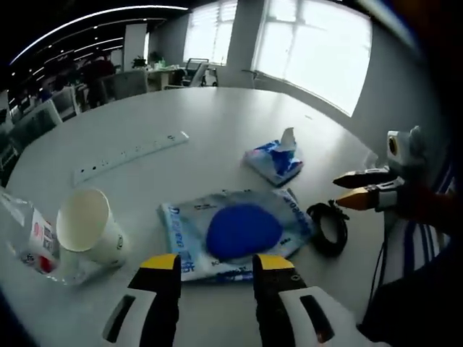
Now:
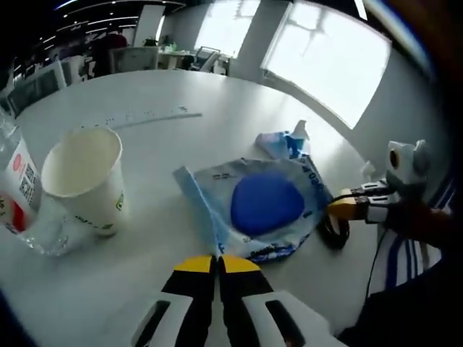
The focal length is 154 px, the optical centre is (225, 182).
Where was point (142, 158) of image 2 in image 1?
[140, 193]
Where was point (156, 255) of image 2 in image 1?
hidden
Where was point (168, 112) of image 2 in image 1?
[160, 140]
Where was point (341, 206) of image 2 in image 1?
moved
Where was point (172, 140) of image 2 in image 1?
[165, 171]
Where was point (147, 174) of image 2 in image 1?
[146, 209]
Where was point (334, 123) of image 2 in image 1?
[334, 113]
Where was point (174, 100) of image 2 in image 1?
[165, 125]
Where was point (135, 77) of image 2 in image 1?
[127, 105]
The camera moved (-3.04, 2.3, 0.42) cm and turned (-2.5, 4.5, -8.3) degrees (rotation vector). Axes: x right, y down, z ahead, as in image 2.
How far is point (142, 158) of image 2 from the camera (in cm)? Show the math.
In image 1: (140, 193)
Lens distortion: too large to triangulate
Depth: about 19.8 cm
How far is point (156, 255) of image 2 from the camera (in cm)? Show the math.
In image 1: hidden, so can't triangulate
Depth: about 13.0 cm
